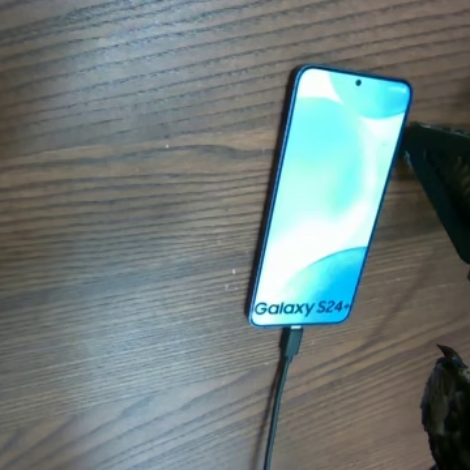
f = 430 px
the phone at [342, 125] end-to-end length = 156 mm
